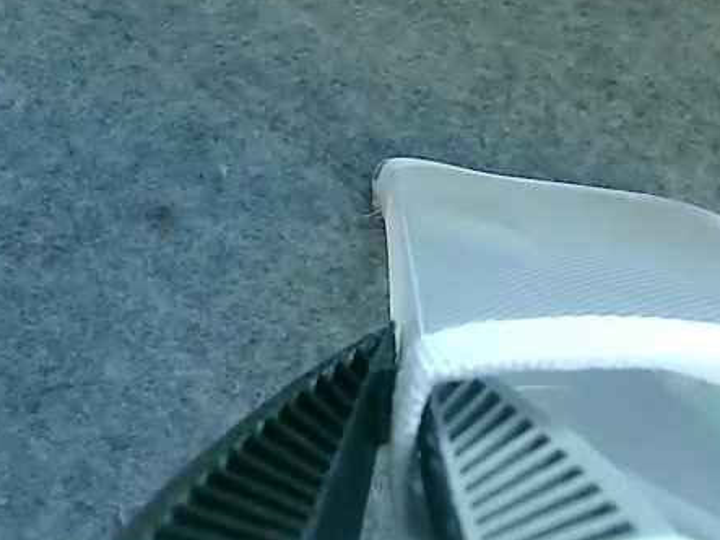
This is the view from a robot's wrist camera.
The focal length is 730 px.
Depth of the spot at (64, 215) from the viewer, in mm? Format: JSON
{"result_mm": 296}
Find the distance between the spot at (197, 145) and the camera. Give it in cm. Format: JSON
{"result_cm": 31.0}
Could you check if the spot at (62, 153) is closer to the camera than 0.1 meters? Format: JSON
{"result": false}
